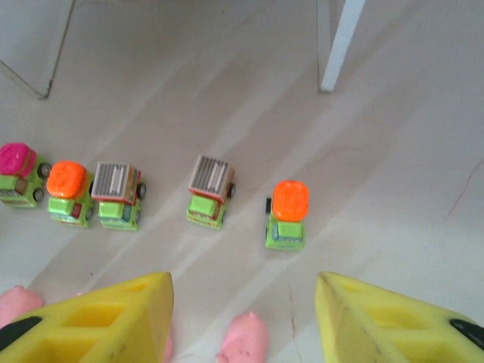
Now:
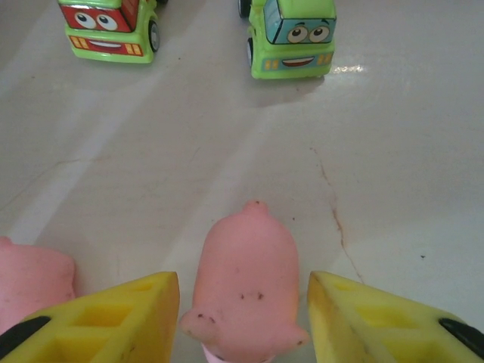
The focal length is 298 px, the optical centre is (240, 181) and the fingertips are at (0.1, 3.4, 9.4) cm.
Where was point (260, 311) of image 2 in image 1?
[247, 359]
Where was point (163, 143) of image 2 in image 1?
[219, 267]
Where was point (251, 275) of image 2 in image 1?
[246, 344]
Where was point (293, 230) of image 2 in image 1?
[269, 327]
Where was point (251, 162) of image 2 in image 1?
[257, 287]
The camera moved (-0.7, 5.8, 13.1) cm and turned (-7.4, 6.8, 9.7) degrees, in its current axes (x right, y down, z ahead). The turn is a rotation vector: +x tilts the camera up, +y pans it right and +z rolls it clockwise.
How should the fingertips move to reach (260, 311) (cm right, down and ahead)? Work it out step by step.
In image 1: (247, 359)
Lens distortion: small, but the point shifts too little to triangulate reliably
Depth ≈ 7.7 cm
Right of the camera = (x - centre x) × depth / focal length = (260 - 240) × 7.7 / 298 = 0.5 cm
Down from the camera = (y - centre y) × depth / focal length = (311 - 181) × 7.7 / 298 = 3.4 cm
Offset = (right, down, depth) - fingertips = (0.5, 3.4, 7.7) - (0.1, 3.4, 9.4) = (0.4, 0.0, -1.7) cm
Between the fingers? yes
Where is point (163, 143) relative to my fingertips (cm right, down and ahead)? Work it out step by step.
In image 1: (219, 267)
Lens distortion: small
Without the rotation = (219, 267) rotated by (7.4, -6.8, -9.7) degrees = (196, 233)
Parallax in y = 233 - 143 = 90 px
Pixels from centre = 233 - 181 = 52 px
Depth = (focal length × move down - pixels from centre × move ahead) / parallax = (298 × 5.8 - 52 × 13.1) / 90 = (1728.4 - 681.2) / 90 = 1047.2 / 90 = 11.6 cm
Right of the camera = (x - centre x) × depth / focal length = (163 - 240) × 11.6 / 298 = -3.0 cm
Down from the camera = (y - centre y) × depth / focal length = (143 - 181) × 11.6 / 298 = -1.5 cm
Offset = (right, down, depth) - fingertips = (-3.0, -1.5, 11.6) - (0.1, 3.4, 9.4) = (-3.1, -4.9, 2.2) cm
Between the fingers? no
